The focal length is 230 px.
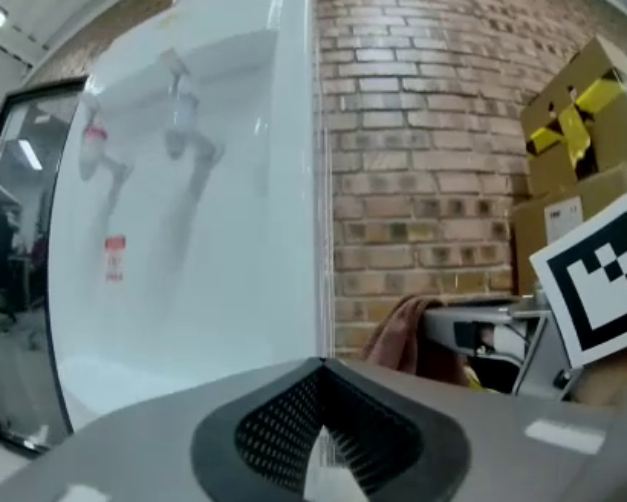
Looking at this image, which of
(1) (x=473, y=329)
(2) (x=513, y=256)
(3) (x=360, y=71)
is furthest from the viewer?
(3) (x=360, y=71)

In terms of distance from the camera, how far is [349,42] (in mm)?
571

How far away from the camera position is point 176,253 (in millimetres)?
177

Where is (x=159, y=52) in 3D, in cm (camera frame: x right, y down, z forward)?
(-15.2, -19.3, 15.8)

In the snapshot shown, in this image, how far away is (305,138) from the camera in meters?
0.14

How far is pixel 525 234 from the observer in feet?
1.40

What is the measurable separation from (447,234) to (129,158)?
2.009 ft

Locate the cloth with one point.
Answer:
[399, 332]

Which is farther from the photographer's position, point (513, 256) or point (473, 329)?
point (513, 256)

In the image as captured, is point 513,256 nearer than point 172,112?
No

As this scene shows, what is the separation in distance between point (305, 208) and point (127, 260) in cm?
18.1

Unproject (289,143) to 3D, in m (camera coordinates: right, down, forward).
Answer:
(-0.016, -0.070, 0.140)

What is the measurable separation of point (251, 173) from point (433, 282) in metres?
0.50

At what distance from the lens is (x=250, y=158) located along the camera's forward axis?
6.78 inches

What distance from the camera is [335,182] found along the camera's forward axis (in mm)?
559

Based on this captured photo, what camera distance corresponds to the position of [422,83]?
1.757 feet

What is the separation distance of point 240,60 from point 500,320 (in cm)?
28.9

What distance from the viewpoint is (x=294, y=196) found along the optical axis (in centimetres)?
13.9
